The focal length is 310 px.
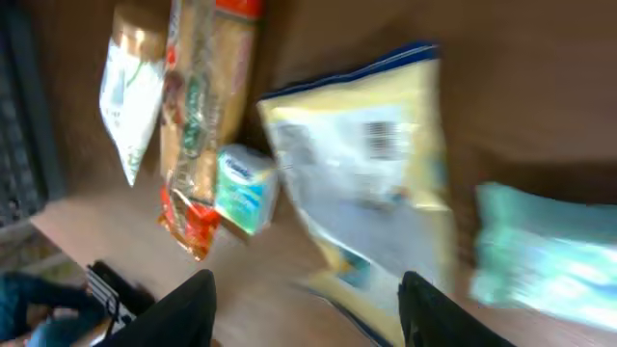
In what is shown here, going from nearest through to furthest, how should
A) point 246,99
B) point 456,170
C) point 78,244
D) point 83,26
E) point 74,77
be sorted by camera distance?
point 456,170 → point 246,99 → point 83,26 → point 74,77 → point 78,244

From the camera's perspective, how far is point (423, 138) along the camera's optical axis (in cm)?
19.3

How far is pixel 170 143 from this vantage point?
0.992ft

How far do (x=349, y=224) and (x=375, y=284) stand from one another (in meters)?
0.047

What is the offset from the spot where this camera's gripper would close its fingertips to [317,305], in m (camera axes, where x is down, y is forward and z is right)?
(0.097, 0.216, 0.012)

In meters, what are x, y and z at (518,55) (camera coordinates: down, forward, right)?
(-0.068, 0.179, 0.123)

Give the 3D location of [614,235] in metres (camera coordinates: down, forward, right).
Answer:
(0.032, 0.157, 0.156)

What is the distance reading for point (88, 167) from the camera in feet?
1.617

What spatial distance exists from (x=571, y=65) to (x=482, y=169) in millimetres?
72

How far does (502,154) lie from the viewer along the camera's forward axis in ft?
0.642

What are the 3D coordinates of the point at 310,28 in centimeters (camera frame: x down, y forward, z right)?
(-11.1, 24.1, 0.4)

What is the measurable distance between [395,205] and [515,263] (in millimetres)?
75

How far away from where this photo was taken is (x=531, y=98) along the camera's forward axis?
0.594 feet

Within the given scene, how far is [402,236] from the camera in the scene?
21.2 cm

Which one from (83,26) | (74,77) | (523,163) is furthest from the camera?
(74,77)

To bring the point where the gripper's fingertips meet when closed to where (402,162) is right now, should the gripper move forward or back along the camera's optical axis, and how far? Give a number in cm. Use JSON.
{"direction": "forward", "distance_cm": 10.6}

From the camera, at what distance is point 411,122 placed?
19.0cm

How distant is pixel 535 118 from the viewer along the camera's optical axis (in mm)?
182

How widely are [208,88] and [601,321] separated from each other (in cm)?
30.1

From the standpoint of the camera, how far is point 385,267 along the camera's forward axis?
0.717 ft

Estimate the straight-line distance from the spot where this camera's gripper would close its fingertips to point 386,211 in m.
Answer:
0.132

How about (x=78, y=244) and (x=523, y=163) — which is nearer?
(x=523, y=163)

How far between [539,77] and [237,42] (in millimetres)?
202

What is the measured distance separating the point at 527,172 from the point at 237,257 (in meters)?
0.287

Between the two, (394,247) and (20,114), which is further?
(20,114)

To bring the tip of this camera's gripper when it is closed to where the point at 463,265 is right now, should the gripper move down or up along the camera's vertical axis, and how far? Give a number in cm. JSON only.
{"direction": "down", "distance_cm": 3.3}

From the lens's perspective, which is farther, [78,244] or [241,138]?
[78,244]
